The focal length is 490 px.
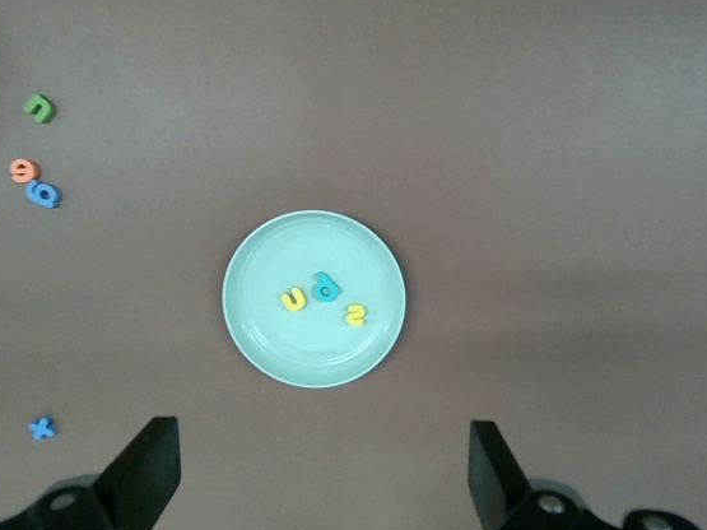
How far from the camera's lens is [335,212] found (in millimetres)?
545

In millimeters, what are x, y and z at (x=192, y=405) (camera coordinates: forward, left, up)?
(592, 191, -167)

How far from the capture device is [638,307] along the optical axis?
55.5 centimetres

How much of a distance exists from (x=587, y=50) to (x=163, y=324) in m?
0.56

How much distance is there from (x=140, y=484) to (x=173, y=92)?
0.49 meters

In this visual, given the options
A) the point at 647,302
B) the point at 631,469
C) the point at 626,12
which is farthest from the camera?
the point at 631,469

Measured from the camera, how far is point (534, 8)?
0.50 metres

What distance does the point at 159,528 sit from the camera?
624 mm

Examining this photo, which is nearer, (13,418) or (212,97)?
(212,97)

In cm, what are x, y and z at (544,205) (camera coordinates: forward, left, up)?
(53.7, -21.0, 6.5)

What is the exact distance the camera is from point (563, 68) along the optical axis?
510 mm

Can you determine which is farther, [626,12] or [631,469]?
[631,469]

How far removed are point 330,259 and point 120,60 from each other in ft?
1.02

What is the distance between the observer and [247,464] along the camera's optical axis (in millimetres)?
604

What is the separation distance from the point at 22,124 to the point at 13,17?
11.0cm

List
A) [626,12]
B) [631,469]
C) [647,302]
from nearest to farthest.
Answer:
[626,12] → [647,302] → [631,469]

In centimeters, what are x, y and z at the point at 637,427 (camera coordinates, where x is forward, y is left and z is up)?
(58.0, -33.7, -19.3)

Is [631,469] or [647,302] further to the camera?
[631,469]

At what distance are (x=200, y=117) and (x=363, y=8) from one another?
208mm

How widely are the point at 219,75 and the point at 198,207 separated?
14.3 centimetres

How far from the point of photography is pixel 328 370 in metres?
0.56

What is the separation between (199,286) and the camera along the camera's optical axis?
565 millimetres

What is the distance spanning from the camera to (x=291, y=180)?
540 millimetres
